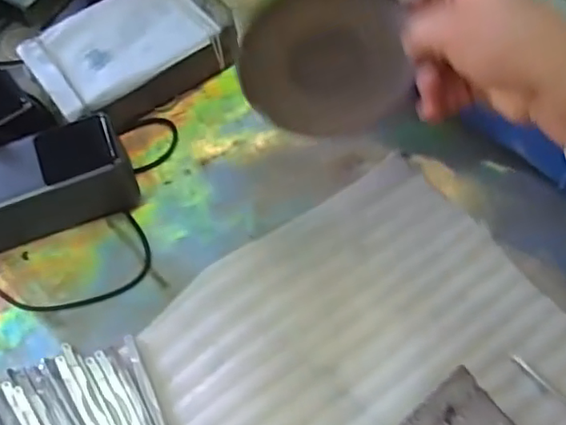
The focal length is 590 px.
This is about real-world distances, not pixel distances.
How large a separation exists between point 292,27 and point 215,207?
14.3 centimetres

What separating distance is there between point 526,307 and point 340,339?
0.136 metres

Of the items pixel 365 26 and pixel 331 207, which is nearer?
pixel 365 26

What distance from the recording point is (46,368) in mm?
392

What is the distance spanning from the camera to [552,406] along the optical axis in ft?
1.246

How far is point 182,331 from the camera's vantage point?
0.405 meters

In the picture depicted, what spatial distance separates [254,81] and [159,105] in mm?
153

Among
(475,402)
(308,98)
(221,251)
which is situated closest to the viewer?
(475,402)

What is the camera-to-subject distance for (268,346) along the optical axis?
0.396 metres

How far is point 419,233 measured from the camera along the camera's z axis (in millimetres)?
442

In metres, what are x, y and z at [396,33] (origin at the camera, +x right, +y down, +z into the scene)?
(0.073, -0.112, 0.398)

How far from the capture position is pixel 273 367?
1.278ft

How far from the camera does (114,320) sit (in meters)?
0.421

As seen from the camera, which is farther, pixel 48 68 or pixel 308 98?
pixel 48 68

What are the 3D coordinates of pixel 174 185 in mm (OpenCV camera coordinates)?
(-87, -19, 479)

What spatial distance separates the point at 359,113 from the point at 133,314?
0.211m

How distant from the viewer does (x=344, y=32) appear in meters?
0.408

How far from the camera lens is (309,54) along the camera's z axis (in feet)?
1.333

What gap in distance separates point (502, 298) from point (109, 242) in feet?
0.973

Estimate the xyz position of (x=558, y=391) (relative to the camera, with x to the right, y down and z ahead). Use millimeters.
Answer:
(189, 123, 387)

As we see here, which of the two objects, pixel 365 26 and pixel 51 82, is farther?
pixel 51 82

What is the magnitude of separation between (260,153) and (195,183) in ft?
0.192

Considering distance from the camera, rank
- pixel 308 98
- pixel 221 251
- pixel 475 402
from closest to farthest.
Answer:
1. pixel 475 402
2. pixel 308 98
3. pixel 221 251
